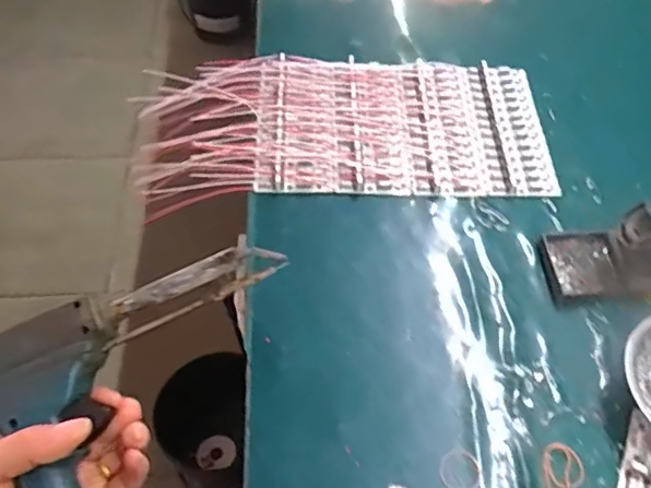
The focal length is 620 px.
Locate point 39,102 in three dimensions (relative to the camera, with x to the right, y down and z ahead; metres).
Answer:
(-0.754, -0.378, 1.782)

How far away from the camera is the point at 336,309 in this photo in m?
0.52

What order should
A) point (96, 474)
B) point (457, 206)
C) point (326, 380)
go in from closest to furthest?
point (96, 474), point (326, 380), point (457, 206)

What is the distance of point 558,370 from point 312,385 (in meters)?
0.20

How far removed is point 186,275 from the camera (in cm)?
38.0

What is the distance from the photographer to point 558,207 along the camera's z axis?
593mm

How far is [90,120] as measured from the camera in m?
1.75

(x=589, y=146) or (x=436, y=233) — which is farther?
(x=589, y=146)

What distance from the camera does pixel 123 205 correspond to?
1.44 meters

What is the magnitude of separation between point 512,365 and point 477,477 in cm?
9.9

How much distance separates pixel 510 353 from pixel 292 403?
7.13 inches

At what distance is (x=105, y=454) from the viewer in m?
0.40

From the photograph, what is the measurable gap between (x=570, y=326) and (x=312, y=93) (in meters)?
0.35

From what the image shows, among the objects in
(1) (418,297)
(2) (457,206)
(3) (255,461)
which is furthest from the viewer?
(2) (457,206)

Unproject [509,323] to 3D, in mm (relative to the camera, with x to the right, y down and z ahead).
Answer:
(158, 68, 512)

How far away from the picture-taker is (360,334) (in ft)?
1.68

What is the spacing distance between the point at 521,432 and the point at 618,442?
75 millimetres

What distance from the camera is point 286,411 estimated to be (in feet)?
1.53

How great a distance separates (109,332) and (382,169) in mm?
319

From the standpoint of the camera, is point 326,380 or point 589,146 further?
point 589,146

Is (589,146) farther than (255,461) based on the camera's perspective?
Yes

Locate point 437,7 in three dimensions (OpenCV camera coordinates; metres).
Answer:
(0.281, -0.580, 1.524)

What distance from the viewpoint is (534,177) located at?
0.61 metres
